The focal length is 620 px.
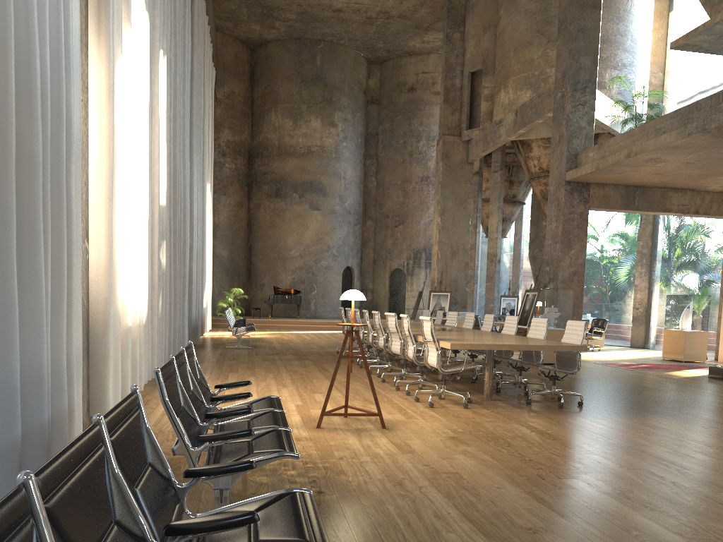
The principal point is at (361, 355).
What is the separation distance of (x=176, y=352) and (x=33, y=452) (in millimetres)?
6845

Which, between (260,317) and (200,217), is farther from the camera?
(260,317)

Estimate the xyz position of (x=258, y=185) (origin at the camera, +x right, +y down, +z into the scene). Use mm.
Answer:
(-4327, -7147, 26135)

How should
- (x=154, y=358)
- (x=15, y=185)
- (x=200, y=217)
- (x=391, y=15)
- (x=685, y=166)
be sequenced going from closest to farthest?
(x=15, y=185) → (x=154, y=358) → (x=685, y=166) → (x=200, y=217) → (x=391, y=15)

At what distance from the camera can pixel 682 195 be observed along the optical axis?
45.1 feet

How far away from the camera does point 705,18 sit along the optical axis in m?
22.7

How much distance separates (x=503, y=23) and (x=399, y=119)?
9.50 metres

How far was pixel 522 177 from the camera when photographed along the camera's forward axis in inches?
852

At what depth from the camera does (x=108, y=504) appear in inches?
65.3

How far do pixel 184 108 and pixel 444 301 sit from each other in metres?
9.68

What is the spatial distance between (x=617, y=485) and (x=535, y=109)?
1328 cm

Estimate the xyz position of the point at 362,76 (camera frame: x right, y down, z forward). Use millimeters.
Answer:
(45, -11892, 26501)

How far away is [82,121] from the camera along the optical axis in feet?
16.9

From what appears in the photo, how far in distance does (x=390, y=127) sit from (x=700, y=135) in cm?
1909

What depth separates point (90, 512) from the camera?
4.93 feet

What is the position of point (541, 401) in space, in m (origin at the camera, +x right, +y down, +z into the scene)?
(2.23, 0.58, 7.70)

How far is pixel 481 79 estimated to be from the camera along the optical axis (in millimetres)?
20809

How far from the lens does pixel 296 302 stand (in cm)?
2439

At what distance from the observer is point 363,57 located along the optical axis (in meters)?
26.5

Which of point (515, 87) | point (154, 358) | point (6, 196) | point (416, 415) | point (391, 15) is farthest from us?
point (391, 15)

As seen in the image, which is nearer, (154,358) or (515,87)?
(154,358)

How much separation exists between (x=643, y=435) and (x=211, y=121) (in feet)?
56.2

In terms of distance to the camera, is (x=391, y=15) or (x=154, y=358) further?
(x=391, y=15)
